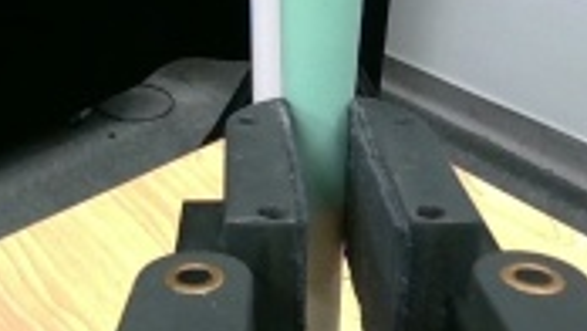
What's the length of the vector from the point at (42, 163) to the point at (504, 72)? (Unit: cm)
108.4 cm
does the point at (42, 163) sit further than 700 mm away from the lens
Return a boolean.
true
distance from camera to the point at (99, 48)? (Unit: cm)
168.9 cm
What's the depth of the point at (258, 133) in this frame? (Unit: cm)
9.4 cm
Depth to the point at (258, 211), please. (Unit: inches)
3.1 in
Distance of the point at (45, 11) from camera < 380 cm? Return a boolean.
true
